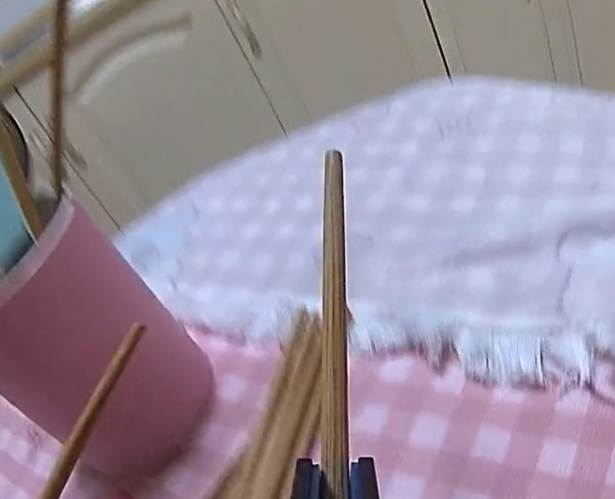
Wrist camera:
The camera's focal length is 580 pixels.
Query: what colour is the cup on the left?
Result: pink
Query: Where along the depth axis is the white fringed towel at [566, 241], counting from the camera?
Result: 23 centimeters
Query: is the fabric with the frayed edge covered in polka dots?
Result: no, it's checked
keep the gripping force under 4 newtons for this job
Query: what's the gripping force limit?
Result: 4 newtons
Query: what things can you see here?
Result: wooden sticks, a cup, checked cloths, cabinet doors, gripper tips
